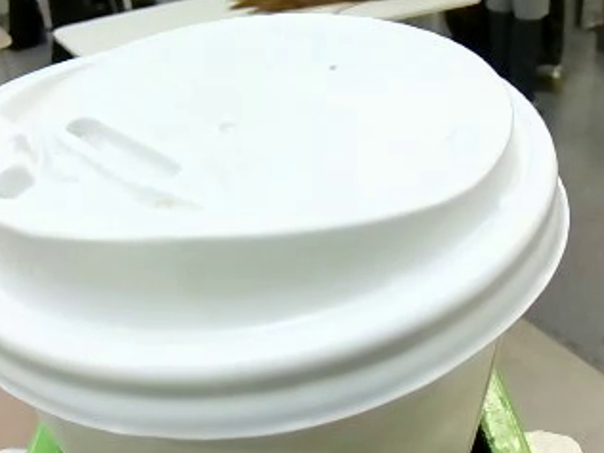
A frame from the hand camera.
Question: The spot at [182, 6] and the spot at [2, 425]: which is further from the camera?
Answer: the spot at [182, 6]

Question: Can you tell how far the spot at [12, 434] is from the camera?
Answer: about 66 cm

Question: Determine the distance from the spot at [543, 79] to the spot at [12, 434].
Answer: about 361 cm

